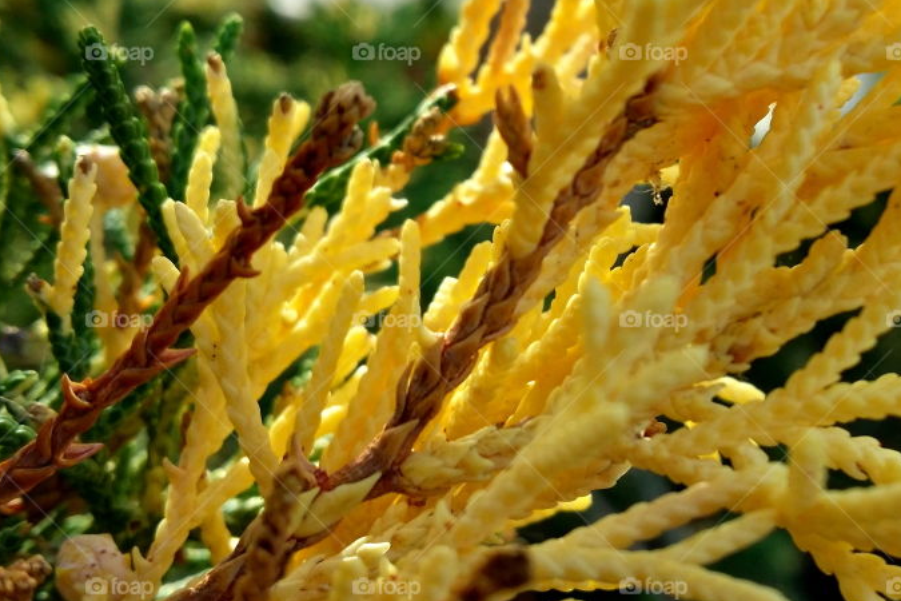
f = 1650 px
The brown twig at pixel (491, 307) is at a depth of 0.126 m.
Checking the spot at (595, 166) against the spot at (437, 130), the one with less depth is the spot at (595, 166).
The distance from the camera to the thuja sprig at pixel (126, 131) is 0.138 m.
